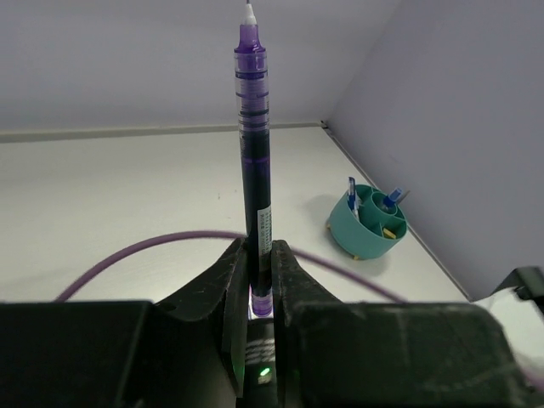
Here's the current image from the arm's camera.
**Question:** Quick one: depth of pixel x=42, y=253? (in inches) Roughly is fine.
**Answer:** 18 inches

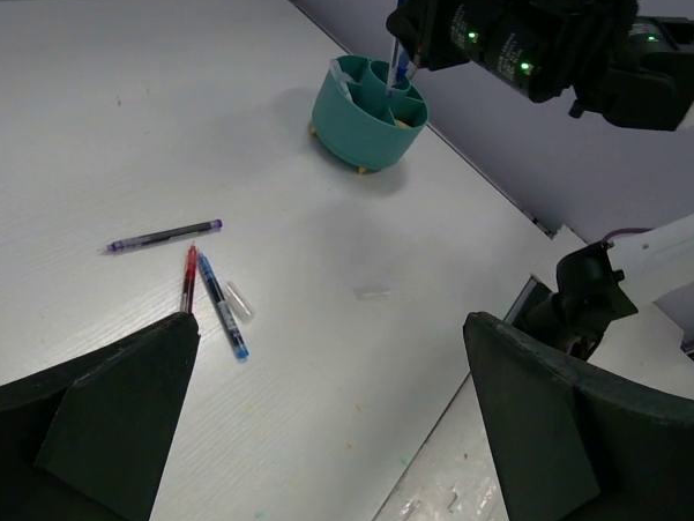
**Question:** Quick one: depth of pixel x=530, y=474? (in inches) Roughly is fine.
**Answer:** 4 inches

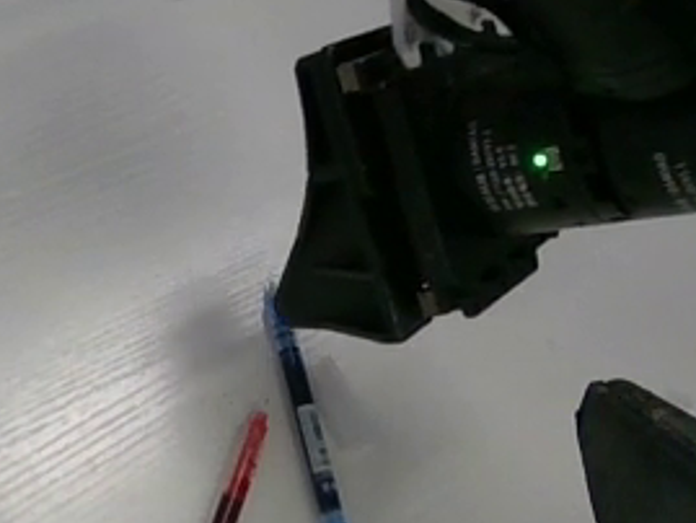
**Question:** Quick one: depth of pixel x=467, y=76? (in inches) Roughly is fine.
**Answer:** 13 inches

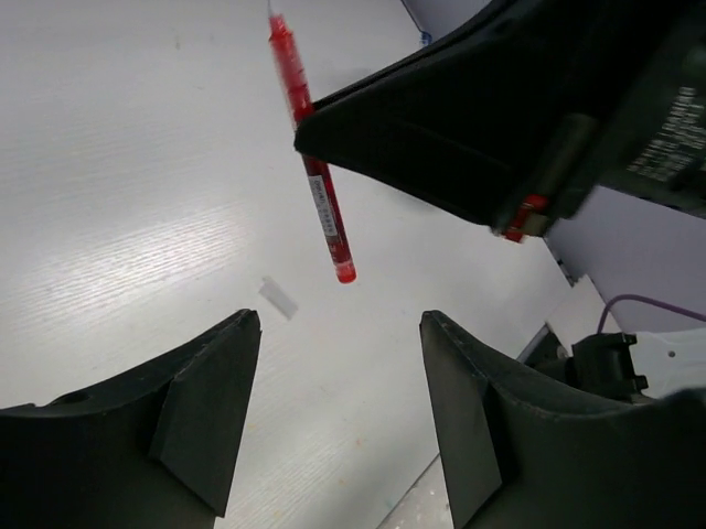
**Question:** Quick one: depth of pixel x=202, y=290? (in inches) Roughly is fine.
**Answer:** 14 inches

